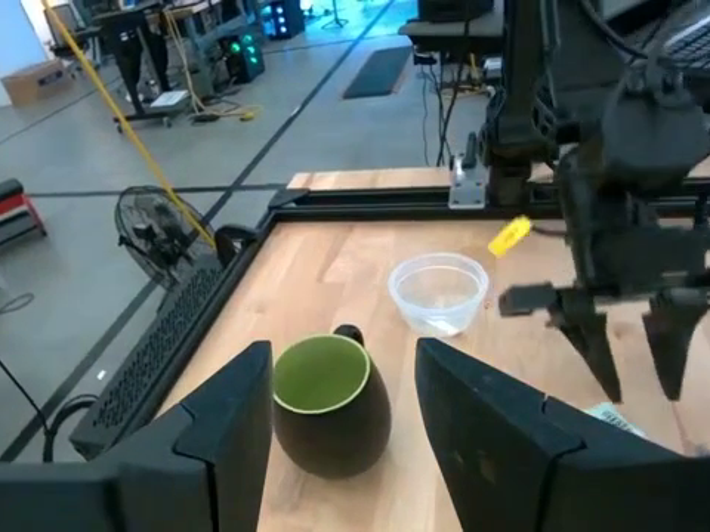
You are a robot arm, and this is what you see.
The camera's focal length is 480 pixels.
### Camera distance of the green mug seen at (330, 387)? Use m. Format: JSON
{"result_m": 0.417}

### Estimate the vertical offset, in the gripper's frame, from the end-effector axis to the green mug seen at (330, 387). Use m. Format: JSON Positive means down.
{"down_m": 0.182}

